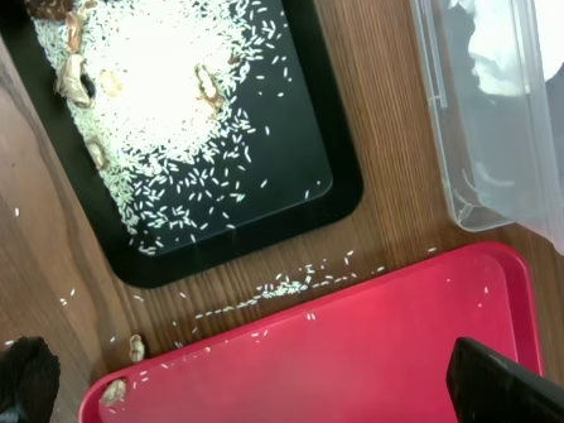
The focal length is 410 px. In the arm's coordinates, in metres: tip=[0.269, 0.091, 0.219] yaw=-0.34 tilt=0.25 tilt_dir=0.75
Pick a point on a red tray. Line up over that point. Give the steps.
Red tray: pixel (326, 371)
Spot straight below the gripper: (217, 188)
Error right in the picture ≈ 0.096 m
Error up in the picture ≈ -0.171 m
Picture right, in the arm's axes = (cos(yaw), sin(yaw)) = (cos(-0.34), sin(-0.34)) = (0.943, -0.333)
Picture up, in the arm's axes = (-sin(yaw), cos(yaw)) = (0.333, 0.943)
Move = error right * picture right + error up * picture up = 0.096 * (0.943, -0.333) + (-0.171) * (0.333, 0.943) = (0.034, -0.193) m
Target = tip + move = (0.269, 0.091) + (0.034, -0.193) = (0.303, -0.102) m
Distance to move = sqrt(0.034^2 + (-0.193)^2) = 0.196 m
Lined up before the move (within 0.02 m)? 0.196 >= 0.02, so no
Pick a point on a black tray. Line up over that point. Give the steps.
Black tray: pixel (304, 157)
Spot straight below the gripper: (217, 188)
Error right in the picture ≈ 0.067 m
Error up in the picture ≈ 0.025 m
Picture right, in the arm's axes = (cos(yaw), sin(yaw)) = (cos(-0.34), sin(-0.34)) = (0.943, -0.333)
Picture up, in the arm's axes = (-sin(yaw), cos(yaw)) = (0.333, 0.943)
Move = error right * picture right + error up * picture up = 0.067 * (0.943, -0.333) + 0.025 * (0.333, 0.943) = (0.072, 0.001) m
Target = tip + move = (0.269, 0.091) + (0.072, 0.001) = (0.341, 0.092) m
Distance to move = sqrt(0.072^2 + 0.001^2) = 0.072 m
Lined up before the move (within 0.02 m)? 0.072 >= 0.02, so no
